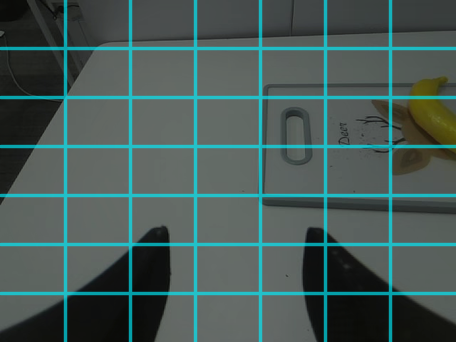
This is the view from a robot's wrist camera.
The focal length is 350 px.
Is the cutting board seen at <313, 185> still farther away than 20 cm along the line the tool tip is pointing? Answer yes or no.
yes
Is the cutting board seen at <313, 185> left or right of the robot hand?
right
